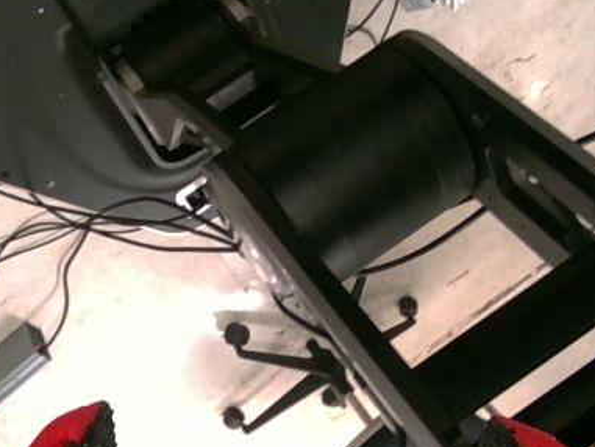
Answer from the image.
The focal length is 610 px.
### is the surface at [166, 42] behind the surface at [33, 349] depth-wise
no

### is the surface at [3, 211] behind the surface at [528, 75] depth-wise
no

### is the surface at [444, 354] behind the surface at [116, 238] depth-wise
no

